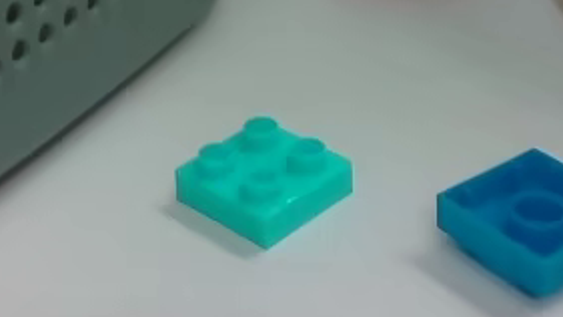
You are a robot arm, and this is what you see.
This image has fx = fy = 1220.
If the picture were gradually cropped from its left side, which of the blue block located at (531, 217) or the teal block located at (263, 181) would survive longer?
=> the blue block
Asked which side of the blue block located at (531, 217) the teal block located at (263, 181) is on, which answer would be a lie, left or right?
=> right
